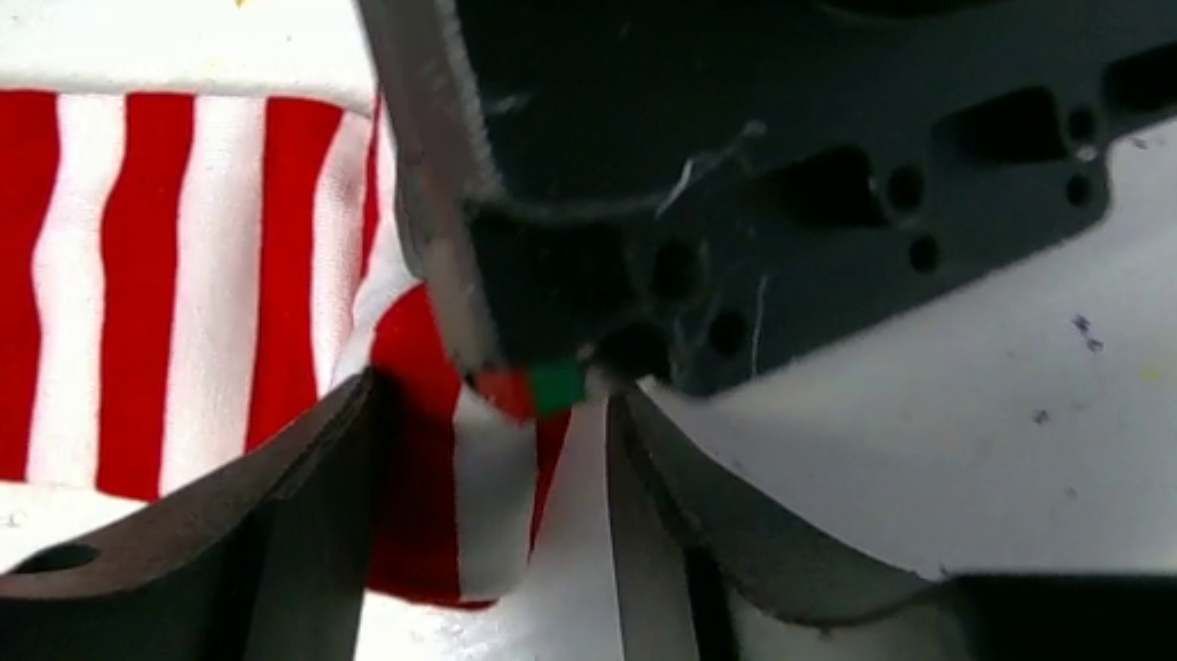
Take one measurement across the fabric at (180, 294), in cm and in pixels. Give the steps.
Actual span: about 8.3 cm
Edge pixels: (132, 497), (227, 97)
Span in pixels = sqrt((227 - 132)^2 + (497 - 97)^2) = 411 px
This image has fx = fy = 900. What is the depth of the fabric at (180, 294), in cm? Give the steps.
Depth = focal length * actual span / span in pixels = 900 * 8.3 / 411 = 18.2 cm
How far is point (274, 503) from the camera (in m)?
0.090
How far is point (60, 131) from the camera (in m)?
0.189
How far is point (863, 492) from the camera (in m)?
0.157
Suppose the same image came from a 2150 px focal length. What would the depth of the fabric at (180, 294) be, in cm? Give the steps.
Depth = focal length * actual span / span in pixels = 2150 * 8.3 / 411 = 43.4 cm
